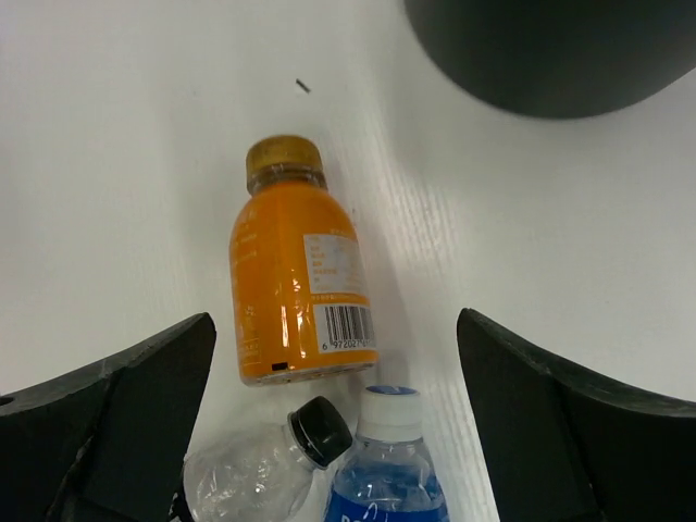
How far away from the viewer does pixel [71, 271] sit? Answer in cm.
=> 26.0
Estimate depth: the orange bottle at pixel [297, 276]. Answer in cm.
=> 17.8
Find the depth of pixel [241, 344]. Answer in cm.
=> 18.2
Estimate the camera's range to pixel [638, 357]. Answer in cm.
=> 22.3
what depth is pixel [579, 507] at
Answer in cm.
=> 7.3
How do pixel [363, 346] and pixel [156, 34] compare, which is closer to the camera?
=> pixel [363, 346]
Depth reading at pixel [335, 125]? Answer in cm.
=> 24.7
